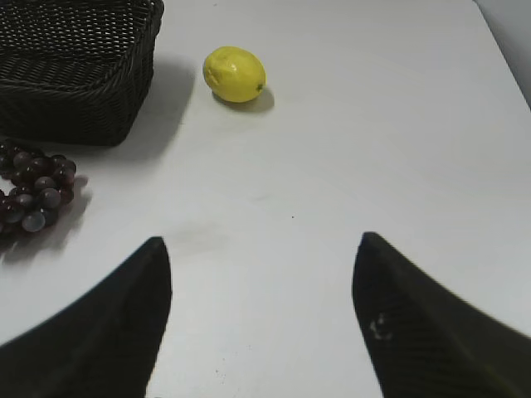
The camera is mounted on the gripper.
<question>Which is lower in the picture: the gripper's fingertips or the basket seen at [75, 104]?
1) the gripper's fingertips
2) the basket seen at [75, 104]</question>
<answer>1</answer>
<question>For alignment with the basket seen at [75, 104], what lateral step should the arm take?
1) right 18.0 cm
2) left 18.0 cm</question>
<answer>2</answer>
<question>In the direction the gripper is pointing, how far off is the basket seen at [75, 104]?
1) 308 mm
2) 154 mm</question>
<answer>1</answer>
